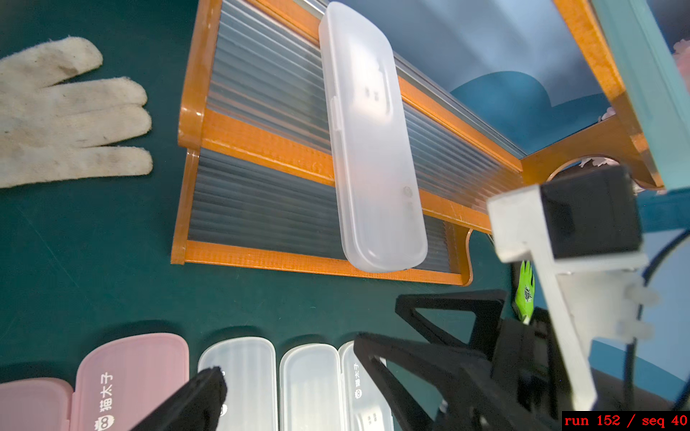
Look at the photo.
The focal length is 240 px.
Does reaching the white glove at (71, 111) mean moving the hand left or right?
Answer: left
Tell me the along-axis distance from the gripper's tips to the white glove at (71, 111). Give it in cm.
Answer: approx. 18.1 centimeters
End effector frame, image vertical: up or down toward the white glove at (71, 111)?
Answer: up
